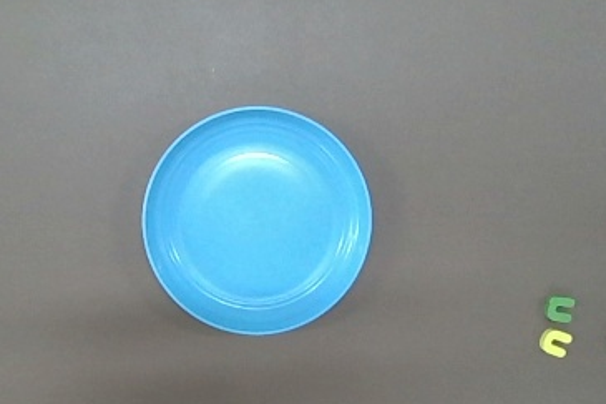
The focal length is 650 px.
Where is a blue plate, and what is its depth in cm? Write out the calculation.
Position in the image: (256, 216)
Edge pixels: (143, 220), (371, 220)
Apparent size = 371 - 143 = 228 px
Physical size: about 19.6 cm
Depth = focal length * physical size / apparent size = 650 * 19.6 / 228 = 55.9 cm
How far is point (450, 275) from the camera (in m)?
0.59
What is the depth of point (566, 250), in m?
0.58
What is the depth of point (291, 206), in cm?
57.2
